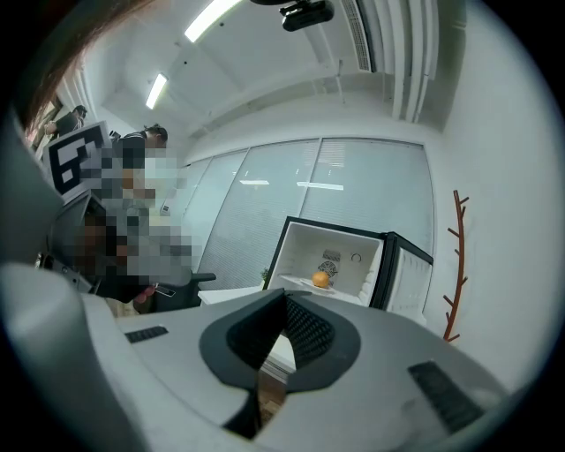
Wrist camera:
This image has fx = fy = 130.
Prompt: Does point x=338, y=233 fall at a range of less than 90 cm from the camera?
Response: Yes.

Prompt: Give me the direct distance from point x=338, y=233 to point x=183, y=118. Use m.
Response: About 4.645 m apart.

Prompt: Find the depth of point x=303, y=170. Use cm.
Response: 125.1 cm from the camera.

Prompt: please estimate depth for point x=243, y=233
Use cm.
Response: It's 132.5 cm away.

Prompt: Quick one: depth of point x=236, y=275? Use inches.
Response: I'd say 47.3 in.

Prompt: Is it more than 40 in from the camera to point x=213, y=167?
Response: Yes.

